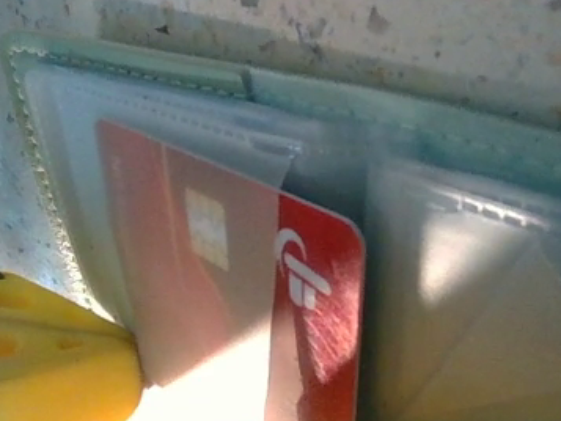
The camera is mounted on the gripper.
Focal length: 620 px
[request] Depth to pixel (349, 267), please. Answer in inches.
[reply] Around 2.8 in.
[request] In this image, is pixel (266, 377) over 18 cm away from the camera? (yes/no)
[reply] No
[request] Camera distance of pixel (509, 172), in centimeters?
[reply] I'd estimate 6.3 cm.
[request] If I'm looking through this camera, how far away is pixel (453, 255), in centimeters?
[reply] The depth is 6.7 cm.
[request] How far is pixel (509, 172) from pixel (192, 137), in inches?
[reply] That's roughly 1.7 in.
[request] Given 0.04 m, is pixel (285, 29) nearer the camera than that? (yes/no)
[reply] No
